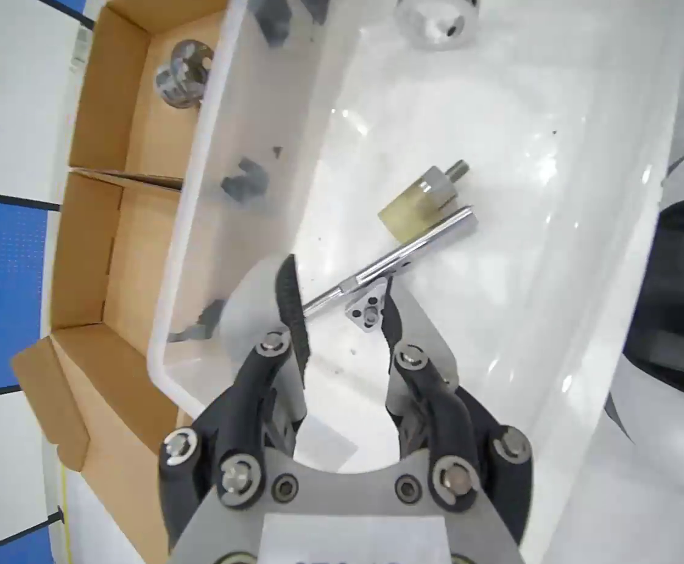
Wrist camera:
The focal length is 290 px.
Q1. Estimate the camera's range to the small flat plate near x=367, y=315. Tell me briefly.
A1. Looks like 200 mm.

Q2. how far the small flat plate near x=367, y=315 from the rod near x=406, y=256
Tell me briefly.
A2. roughly 47 mm

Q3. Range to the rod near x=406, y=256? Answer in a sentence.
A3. That's 192 mm.

